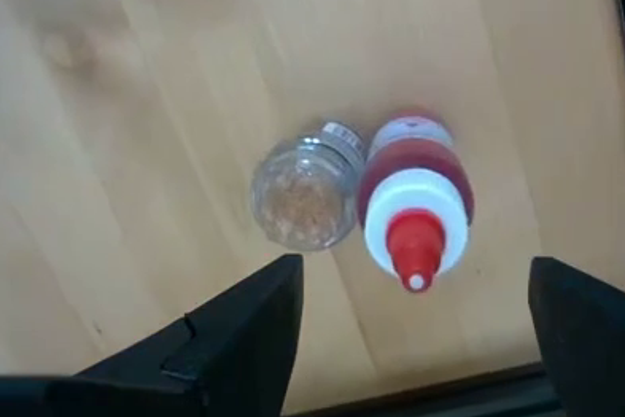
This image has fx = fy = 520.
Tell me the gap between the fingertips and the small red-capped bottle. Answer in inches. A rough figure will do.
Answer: 1 inch
